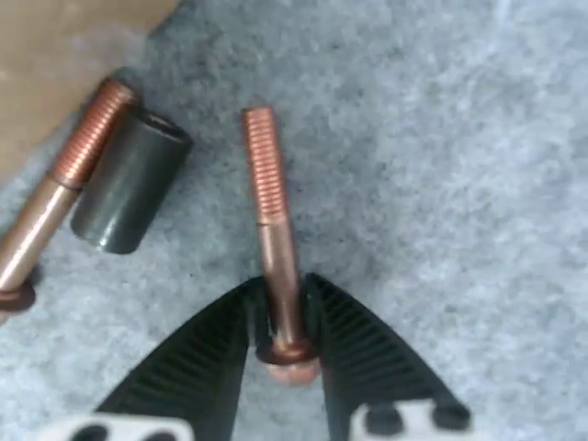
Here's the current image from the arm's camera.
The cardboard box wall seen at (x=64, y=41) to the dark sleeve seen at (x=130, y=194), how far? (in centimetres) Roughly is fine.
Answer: Somewhere around 4 centimetres.
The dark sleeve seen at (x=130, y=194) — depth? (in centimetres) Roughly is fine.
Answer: The camera is 10 centimetres from the dark sleeve seen at (x=130, y=194).
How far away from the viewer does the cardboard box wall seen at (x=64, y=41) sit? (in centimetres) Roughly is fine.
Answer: Roughly 8 centimetres.
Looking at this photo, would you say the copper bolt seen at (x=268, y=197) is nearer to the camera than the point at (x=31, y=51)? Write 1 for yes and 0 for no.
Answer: 0
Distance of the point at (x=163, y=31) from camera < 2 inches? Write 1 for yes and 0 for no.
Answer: 0
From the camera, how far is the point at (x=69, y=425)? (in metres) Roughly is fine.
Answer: Its depth is about 0.07 metres.
